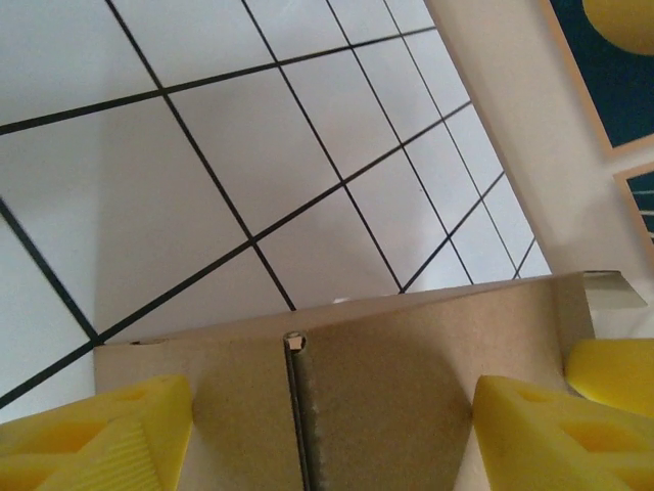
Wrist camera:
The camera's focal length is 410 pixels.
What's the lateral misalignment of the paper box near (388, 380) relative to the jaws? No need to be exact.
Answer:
Roughly 1cm to the right.
